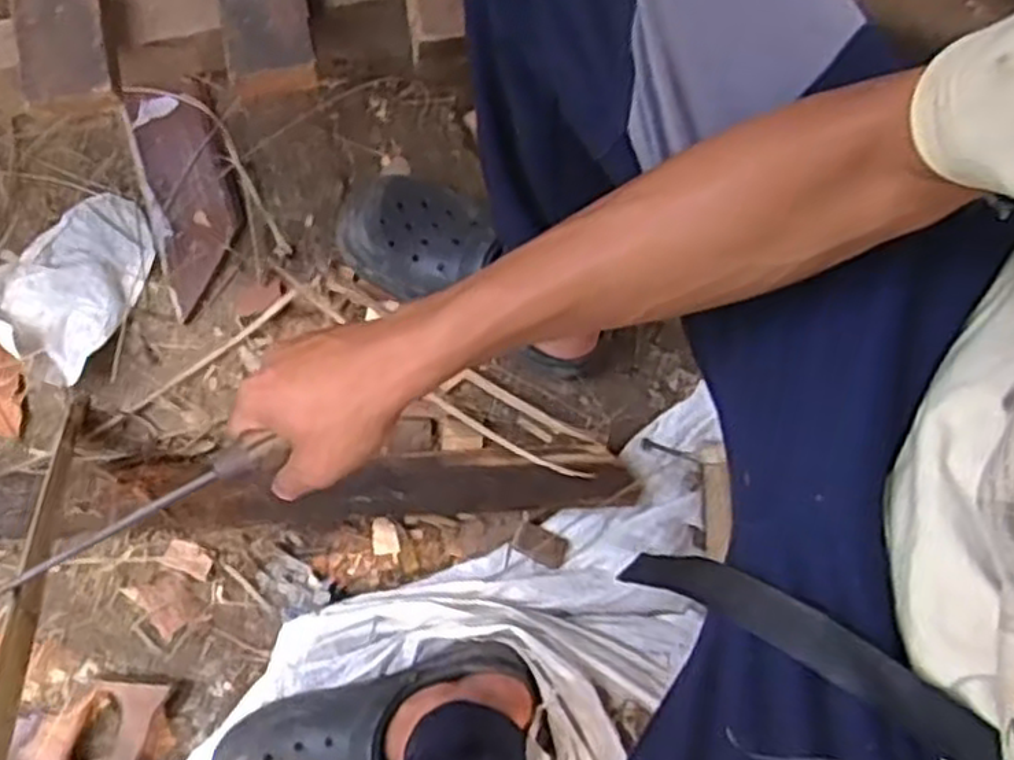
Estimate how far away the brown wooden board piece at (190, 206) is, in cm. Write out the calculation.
Edge pixels: (134, 93), (192, 319)
Real size ≈ 23.2 cm
Size in the image = √((192 - 134)² + (319 - 93)²) = 233 px
Focal length ≈ 900 px
Distance = focal length · real size / size in the image = 900 · 23.2 / 233 = 89.6 cm
